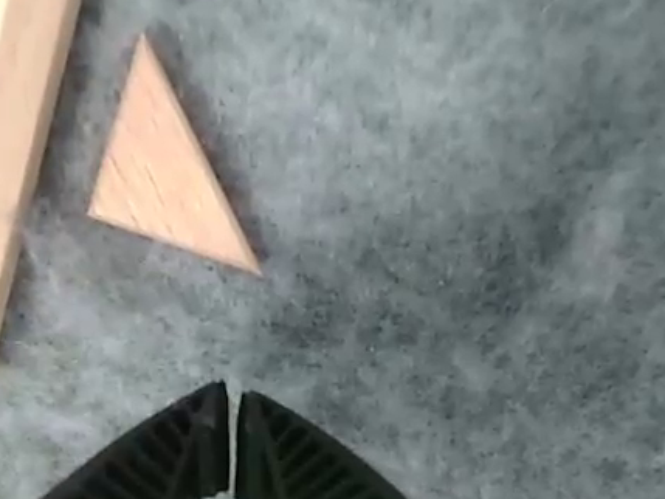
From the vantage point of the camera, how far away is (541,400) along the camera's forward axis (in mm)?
147

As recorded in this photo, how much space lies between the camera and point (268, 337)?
141 mm

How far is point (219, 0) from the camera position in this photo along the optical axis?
0.438 feet

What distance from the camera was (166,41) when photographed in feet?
0.437

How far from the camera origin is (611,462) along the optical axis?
14.9 cm

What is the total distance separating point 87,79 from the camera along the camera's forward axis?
0.436ft

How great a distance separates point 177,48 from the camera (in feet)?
0.439

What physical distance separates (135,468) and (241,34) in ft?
0.267

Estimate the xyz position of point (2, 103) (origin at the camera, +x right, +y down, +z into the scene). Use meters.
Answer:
(-0.059, -0.026, 0.123)

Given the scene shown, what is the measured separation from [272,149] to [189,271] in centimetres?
2.9

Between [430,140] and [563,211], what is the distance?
0.099 feet

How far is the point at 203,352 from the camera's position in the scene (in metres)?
0.139

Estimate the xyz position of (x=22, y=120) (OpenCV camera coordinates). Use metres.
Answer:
(-0.056, -0.023, 0.124)

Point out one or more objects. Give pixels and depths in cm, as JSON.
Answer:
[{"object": "plain wooden triangle", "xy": [163, 171], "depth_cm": 12.9}]
